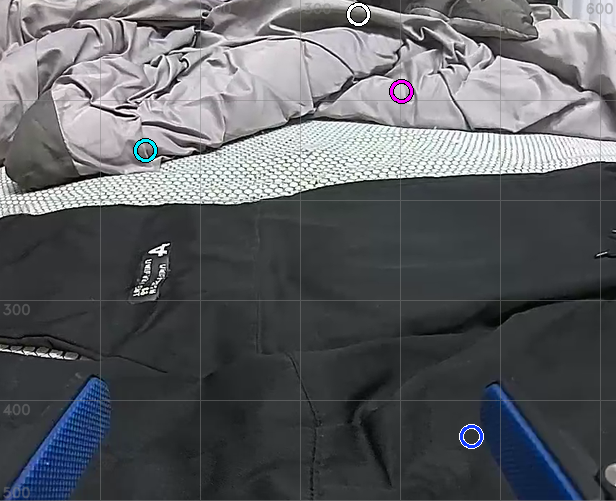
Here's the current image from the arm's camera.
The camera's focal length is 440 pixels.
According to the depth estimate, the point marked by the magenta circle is 0.594 m from the camera.
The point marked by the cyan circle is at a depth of 0.486 m.
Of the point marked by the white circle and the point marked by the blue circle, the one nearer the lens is the point marked by the blue circle.
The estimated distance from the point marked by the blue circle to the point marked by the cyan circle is 0.455 m.
